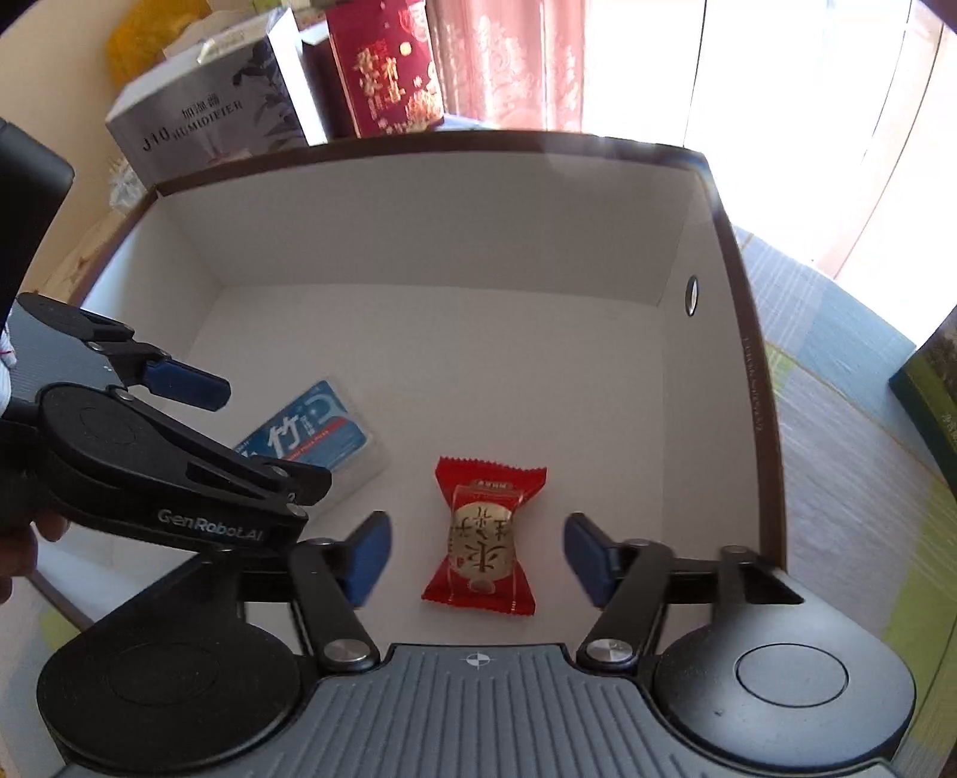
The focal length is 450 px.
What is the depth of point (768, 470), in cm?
10.3
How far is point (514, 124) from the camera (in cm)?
122.1
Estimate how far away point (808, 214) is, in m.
1.016
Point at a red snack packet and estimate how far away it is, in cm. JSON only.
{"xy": [479, 574], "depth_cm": 18.5}
